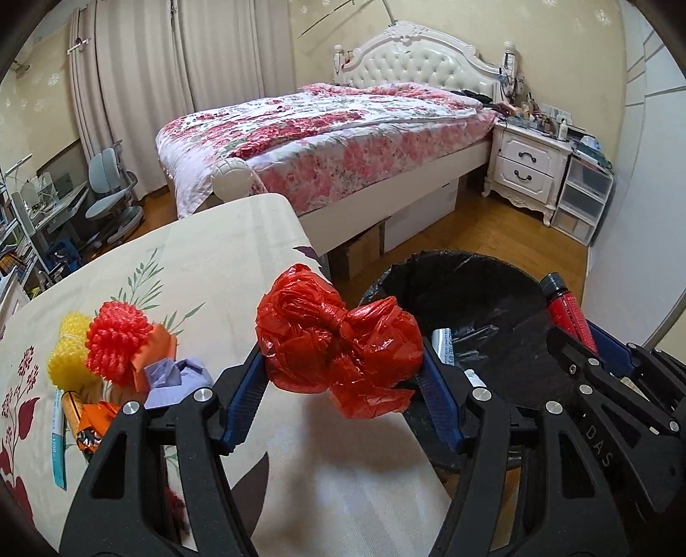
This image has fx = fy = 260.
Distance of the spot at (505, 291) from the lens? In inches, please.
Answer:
12.4
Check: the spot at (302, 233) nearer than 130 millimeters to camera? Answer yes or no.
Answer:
no
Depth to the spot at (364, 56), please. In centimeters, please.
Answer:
194.6
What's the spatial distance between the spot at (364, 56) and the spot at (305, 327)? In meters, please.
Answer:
2.886
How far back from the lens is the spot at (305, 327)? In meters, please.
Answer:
0.099
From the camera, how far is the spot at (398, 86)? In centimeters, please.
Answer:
150.1
